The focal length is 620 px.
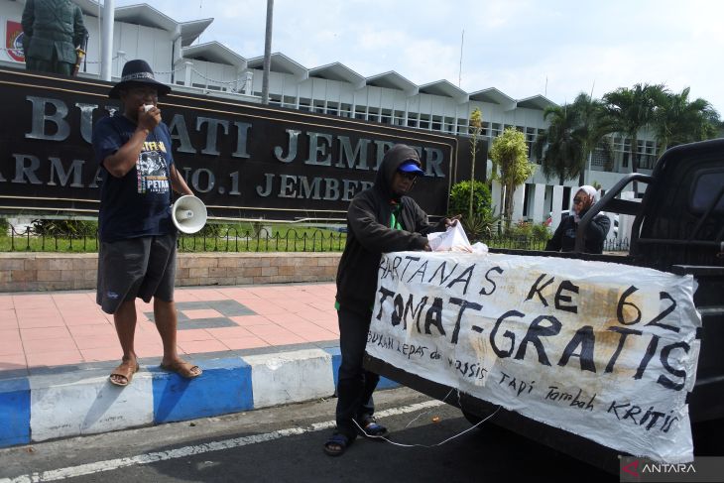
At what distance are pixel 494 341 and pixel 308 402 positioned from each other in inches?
87.3

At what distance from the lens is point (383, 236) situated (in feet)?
11.0

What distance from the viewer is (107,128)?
3.75 m

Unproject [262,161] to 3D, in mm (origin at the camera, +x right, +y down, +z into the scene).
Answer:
(-1786, -1439, 11164)

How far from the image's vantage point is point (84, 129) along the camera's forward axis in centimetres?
952

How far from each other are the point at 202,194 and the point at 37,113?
273 centimetres

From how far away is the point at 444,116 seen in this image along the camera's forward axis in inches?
1451

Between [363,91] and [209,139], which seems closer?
[209,139]

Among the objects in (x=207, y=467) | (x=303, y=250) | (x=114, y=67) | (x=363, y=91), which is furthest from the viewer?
(x=363, y=91)

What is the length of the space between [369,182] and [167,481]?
31.7 ft

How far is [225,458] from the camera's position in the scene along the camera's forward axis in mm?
3525

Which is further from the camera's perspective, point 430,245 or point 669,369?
point 430,245

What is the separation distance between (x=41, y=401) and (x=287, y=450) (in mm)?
1485

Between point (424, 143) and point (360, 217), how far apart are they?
1007cm

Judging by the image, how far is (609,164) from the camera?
1566 inches

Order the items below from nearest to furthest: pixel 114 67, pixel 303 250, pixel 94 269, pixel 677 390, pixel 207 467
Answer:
pixel 677 390 → pixel 207 467 → pixel 94 269 → pixel 303 250 → pixel 114 67

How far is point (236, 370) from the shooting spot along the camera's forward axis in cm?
436

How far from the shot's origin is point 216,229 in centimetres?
1057

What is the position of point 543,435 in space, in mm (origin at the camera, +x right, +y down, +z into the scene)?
(764, 816, 2617)

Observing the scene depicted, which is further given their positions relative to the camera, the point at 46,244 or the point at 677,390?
the point at 46,244

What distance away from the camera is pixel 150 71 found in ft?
12.7

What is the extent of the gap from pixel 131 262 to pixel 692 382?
305cm

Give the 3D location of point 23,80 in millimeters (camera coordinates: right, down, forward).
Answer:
(-4918, -2333, 9047)
